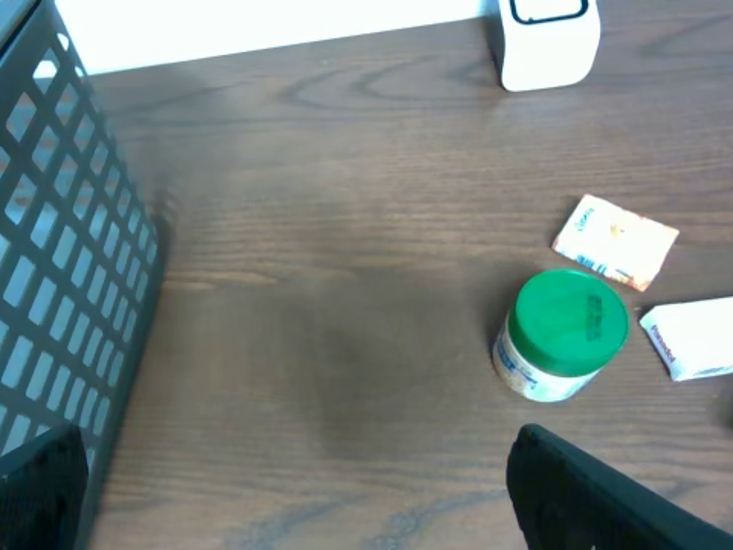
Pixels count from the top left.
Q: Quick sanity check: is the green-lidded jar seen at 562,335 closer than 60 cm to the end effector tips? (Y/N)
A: Y
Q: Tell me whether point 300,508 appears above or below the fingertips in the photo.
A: Point 300,508 appears below the fingertips in the photo.
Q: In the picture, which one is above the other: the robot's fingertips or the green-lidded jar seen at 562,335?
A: In the picture, the green-lidded jar seen at 562,335 is above the robot's fingertips.
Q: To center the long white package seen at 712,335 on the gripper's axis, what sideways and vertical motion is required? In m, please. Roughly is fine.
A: Move 0.29 m right and 0.12 m down.
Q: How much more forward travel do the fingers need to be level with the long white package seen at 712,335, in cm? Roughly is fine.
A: 22 cm more.
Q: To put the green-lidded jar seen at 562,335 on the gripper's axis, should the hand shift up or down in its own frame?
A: You'd move down.
